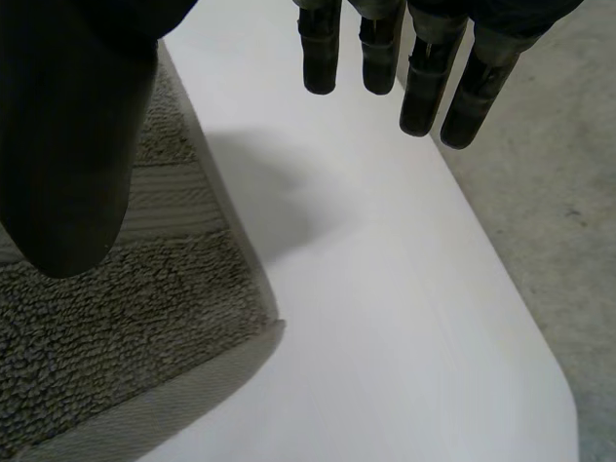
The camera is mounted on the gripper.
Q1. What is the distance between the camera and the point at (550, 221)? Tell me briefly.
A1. I'd say 51.0 centimeters.

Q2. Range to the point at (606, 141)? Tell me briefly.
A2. 45.6 centimeters from the camera.

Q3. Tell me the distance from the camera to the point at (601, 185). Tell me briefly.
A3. The point at (601, 185) sits about 47.0 centimeters away.

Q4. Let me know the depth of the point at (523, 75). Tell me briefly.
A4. The point at (523, 75) sits about 48.2 centimeters away.

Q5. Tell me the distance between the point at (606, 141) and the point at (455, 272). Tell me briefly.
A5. Roughly 25.5 centimeters.

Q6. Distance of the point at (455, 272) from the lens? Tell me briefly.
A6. 40.7 centimeters.

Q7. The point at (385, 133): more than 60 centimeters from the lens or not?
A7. No.

